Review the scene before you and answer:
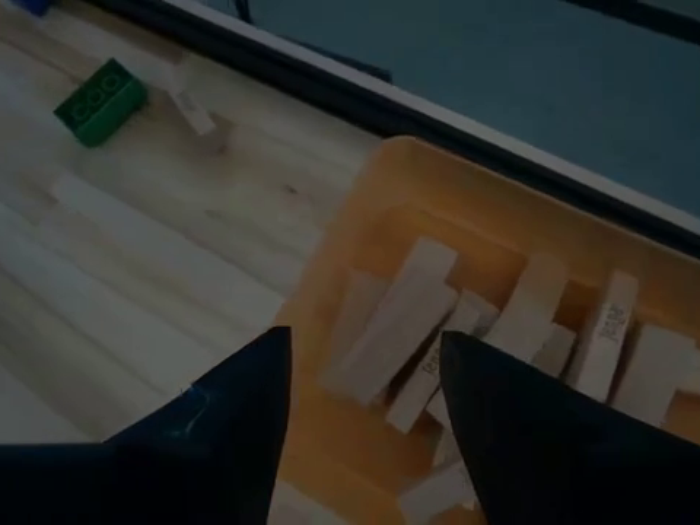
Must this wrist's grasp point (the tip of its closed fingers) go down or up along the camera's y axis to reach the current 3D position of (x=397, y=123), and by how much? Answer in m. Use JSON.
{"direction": "up", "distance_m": 0.114}

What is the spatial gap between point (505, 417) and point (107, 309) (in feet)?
1.016

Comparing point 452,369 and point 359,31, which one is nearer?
point 452,369

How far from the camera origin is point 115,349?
1.020 feet

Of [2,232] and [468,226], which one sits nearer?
[468,226]

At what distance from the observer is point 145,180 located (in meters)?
0.345

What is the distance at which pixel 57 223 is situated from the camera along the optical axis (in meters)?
0.342

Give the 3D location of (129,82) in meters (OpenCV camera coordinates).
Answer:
(-0.168, -0.136, 0.350)

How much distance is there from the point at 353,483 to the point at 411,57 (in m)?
1.271

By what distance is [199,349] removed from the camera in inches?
12.04

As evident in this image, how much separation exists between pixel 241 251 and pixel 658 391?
255 mm

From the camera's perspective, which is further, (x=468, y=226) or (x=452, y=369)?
(x=468, y=226)

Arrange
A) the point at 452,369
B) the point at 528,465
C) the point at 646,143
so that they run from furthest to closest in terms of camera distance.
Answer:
the point at 646,143 → the point at 452,369 → the point at 528,465

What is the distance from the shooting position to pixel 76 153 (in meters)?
0.358

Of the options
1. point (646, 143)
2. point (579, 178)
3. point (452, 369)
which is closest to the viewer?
point (452, 369)

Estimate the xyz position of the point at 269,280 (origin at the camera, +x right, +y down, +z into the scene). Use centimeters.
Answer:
(-5.4, 1.2, 31.4)

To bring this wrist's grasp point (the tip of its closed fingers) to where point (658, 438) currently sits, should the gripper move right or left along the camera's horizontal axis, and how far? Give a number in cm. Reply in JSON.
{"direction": "right", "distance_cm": 3.4}

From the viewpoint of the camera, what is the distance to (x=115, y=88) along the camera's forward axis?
0.346m

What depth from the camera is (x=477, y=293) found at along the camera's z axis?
297mm

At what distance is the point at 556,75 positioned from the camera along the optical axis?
1.260m

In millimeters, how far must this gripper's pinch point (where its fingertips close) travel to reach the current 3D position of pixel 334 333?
183

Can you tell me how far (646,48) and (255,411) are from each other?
5.010ft

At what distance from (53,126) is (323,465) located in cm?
33.2

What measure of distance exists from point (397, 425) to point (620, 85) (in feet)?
4.268

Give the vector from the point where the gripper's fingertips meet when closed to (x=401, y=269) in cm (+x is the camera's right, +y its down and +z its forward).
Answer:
(2.3, -1.5, 15.7)

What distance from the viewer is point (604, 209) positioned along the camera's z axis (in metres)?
0.299

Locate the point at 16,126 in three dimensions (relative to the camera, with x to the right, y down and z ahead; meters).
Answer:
(-0.272, -0.111, 0.371)
